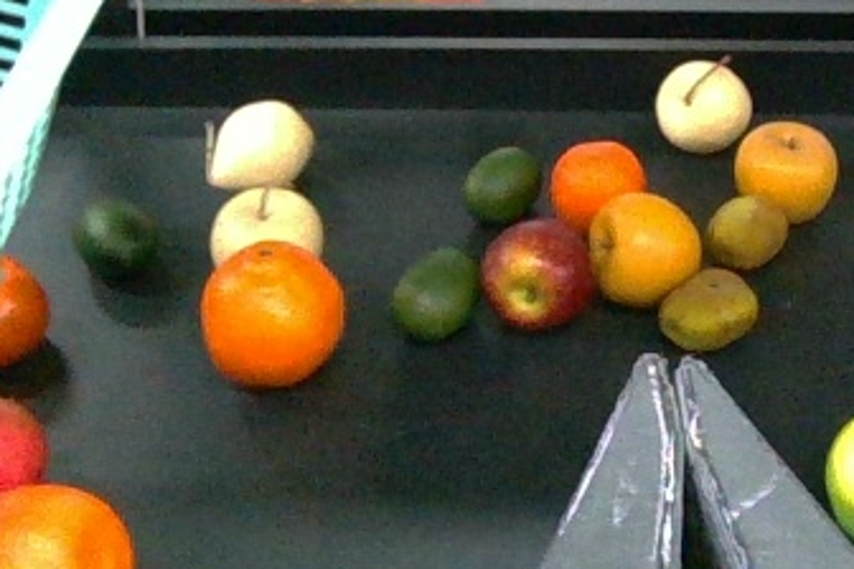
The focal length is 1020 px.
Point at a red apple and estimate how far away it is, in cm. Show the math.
Location: (537, 278)
Endpoints: (526, 222), (547, 330)
Size in pixels = sqrt((547 - 526)**2 + (330 - 222)**2) = 110 px
True size ~ 7.8 cm
Distance = focal length * true size / size in pixels = 1020 * 7.8 / 110 = 72.3 cm
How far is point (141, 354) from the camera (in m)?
0.723
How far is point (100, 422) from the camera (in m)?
0.666
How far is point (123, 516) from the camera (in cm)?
60.2
